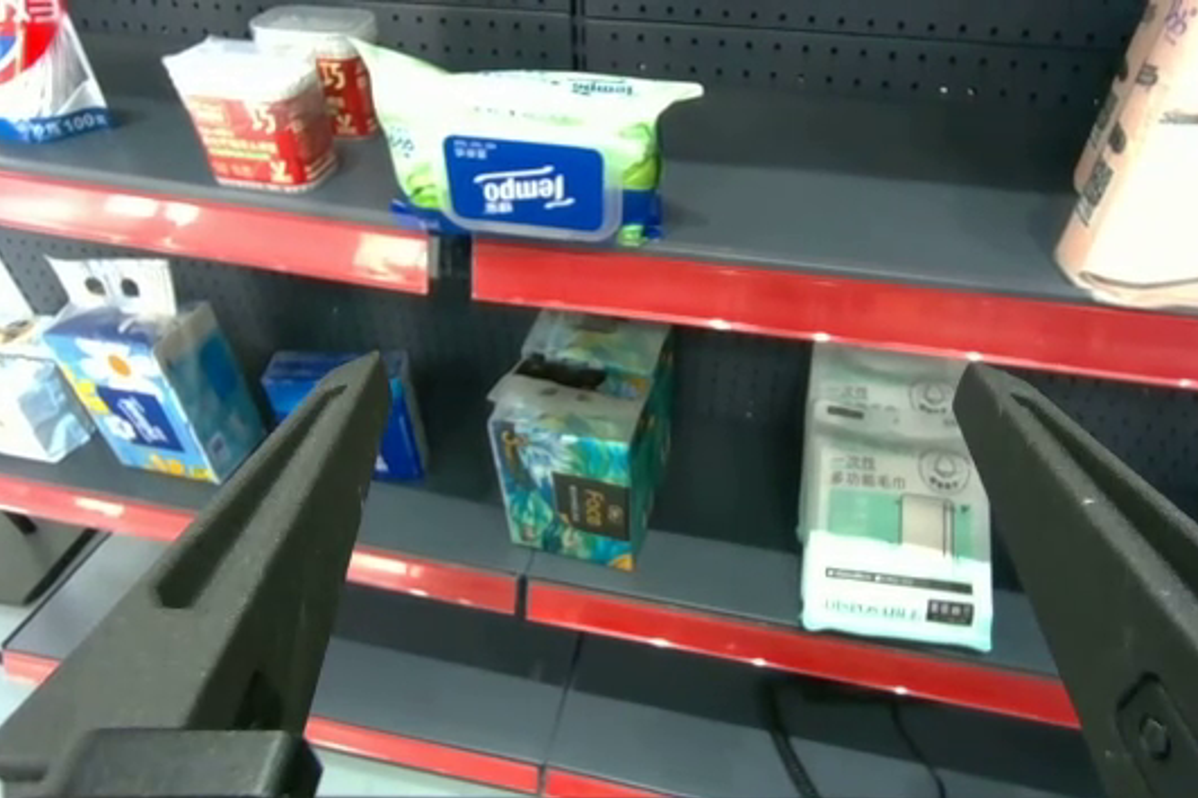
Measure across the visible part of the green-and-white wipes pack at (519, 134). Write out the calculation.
Real span ≈ 9.2 cm
Edges: (507, 232), (527, 71)
Apparent span = √((527 − 507)² + (232 − 71)²) = 162 px
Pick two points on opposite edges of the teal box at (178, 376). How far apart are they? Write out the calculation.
Real span ≈ 15.3 cm
Edges: (98, 423), (229, 347)
Apparent span = √((229 − 98)² + (423 − 347)²) = 151 px
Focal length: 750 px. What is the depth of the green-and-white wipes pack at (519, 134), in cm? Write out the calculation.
Distance = focal length × real span ÷ apparent span = 750 × 9.2 ÷ 162 = 42.6 cm
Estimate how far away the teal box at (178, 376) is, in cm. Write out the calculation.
Distance = focal length × real span ÷ apparent span = 750 × 15.3 ÷ 151 = 76.0 cm
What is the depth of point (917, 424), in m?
0.77
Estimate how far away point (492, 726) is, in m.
0.97
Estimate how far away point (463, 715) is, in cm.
98.1
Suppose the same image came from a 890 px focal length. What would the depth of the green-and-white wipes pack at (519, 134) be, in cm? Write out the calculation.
Distance = focal length × real span ÷ apparent span = 890 × 9.2 ÷ 162 = 50.5 cm
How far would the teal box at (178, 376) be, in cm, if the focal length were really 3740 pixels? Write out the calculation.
Distance = focal length × real span ÷ apparent span = 3740 × 15.3 ÷ 151 = 379.0 cm
